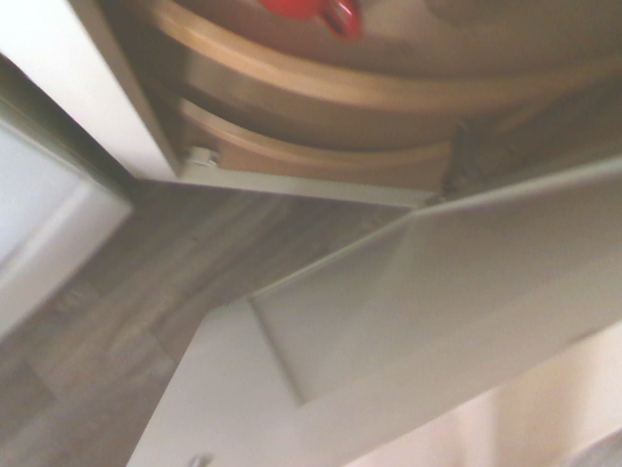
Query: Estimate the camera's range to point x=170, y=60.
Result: 77 centimeters
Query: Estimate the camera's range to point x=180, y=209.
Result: 92 centimeters
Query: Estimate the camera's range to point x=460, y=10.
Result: 50 centimeters
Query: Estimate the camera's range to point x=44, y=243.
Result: 62 centimeters
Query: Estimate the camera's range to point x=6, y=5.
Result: 28 centimeters
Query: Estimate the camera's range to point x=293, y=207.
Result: 94 centimeters
